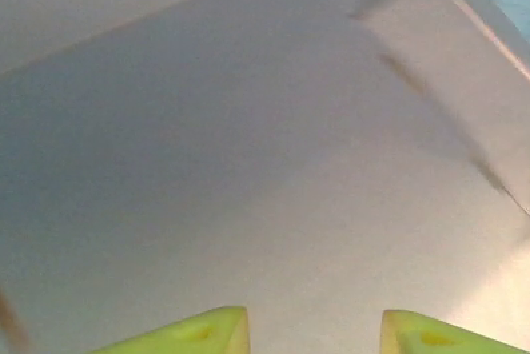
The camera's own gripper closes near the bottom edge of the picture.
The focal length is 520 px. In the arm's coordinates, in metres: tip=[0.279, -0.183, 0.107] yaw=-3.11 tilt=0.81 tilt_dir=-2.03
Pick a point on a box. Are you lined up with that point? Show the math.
Box: at (275, 140)
Going straight down, the gripper lands at: (201, 306)
Offset right in the picture ≈ 0.024 m
Offset up in the picture ≈ 0.056 m
Picture right, in the arm's axes = (cos(yaw), sin(yaw)) = (cos(-3.11), sin(-3.11)) = (-1.000, -0.032)
Picture up, in the arm's axes = (-sin(yaw), cos(yaw)) = (0.032, -1.000)
Move = offset right × picture right + offset up × picture up = 0.024 × (-1.000, -0.032) + 0.056 × (0.032, -1.000) = (-0.022, -0.057) m
Target = tip + move = (0.279, -0.183) + (-0.022, -0.057) = (0.257, -0.240) m
Length of the move = √((-0.022)² + (-0.057)²) = 0.061 m
Lined up (within 0.02 m)? 0.061 ≥ 0.02, so no
